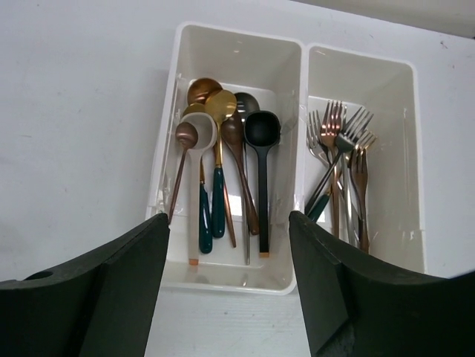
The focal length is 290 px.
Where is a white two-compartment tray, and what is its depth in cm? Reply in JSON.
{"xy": [292, 78], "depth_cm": 33.5}
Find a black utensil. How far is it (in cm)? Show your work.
Position in the image: (261, 124)
Endpoints: (262, 111), (262, 256)
Size in the image = 256 - 111 = 145 px
Physical size ≈ 17.6 cm
Distance from the camera = focal length × physical size / size in the image = 290 × 17.6 / 145 = 35.2 cm
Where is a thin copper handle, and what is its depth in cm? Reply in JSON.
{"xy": [183, 155], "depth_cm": 34.3}
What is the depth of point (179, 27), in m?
0.307
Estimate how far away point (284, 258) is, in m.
0.294
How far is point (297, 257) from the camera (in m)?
0.127
